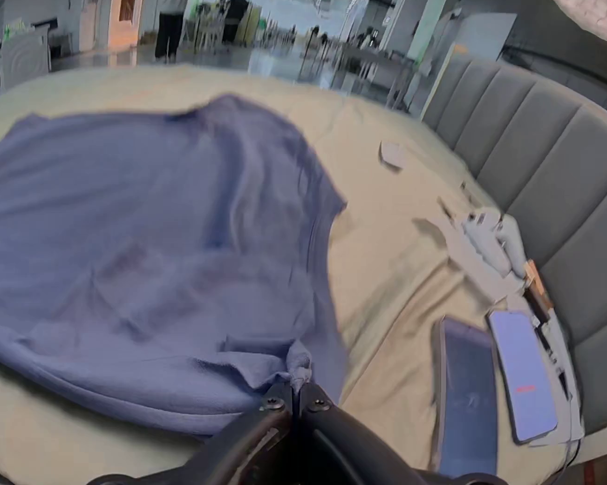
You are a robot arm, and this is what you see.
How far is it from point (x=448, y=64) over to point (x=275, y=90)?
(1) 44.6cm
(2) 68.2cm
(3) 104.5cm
2
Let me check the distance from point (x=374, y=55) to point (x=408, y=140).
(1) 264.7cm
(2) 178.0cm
1
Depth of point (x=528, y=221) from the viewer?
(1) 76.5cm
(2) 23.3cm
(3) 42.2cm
3
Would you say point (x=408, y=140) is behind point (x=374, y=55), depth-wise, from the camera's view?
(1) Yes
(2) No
2
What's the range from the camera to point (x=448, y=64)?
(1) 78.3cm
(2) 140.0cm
1
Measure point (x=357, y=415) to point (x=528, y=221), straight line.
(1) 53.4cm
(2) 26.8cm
1
